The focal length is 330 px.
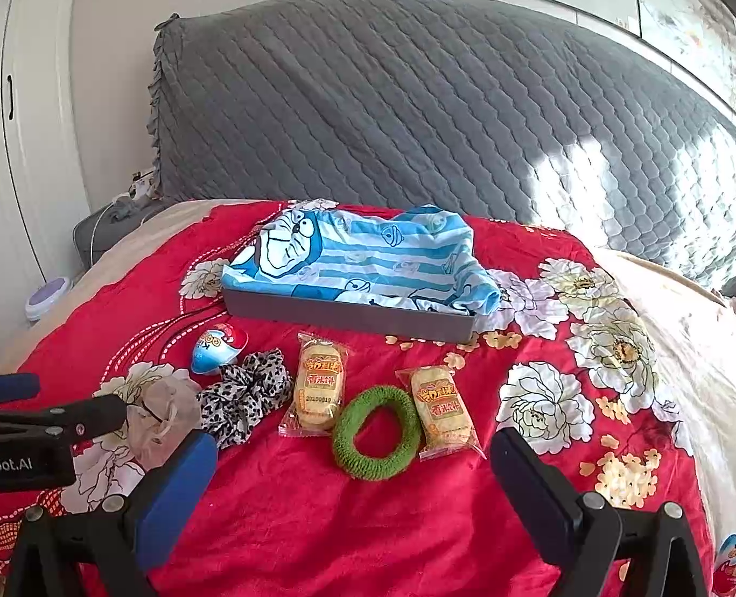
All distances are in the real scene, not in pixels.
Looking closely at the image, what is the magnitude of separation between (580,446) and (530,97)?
2.319ft

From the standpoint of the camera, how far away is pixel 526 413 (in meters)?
0.258

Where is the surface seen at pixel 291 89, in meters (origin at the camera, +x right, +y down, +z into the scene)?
(-0.158, -0.457, 0.599)

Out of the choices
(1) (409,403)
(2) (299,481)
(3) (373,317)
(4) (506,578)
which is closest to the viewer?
(4) (506,578)

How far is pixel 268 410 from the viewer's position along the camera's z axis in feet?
0.808

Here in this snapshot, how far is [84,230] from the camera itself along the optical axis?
51.9cm

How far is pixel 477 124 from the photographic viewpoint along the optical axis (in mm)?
674

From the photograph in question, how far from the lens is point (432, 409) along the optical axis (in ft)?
0.816

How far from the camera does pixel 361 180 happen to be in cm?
76.0

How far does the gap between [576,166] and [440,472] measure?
69.5 centimetres

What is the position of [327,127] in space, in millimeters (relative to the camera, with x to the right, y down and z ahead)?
(-88, -385, 668)

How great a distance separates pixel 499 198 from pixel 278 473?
78.8 cm

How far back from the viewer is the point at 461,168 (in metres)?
0.749

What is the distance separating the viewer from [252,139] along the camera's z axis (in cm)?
62.8

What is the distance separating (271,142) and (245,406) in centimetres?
60.8

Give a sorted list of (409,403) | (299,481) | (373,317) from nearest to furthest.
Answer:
(299,481), (409,403), (373,317)

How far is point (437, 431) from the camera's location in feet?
0.764

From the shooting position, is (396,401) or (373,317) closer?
(396,401)

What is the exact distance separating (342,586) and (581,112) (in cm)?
84.1

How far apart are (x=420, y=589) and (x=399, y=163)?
0.793 metres

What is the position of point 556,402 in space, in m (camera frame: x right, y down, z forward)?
(0.179, 0.093, 0.264)

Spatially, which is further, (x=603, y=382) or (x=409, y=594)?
(x=603, y=382)

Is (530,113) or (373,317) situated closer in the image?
(373,317)
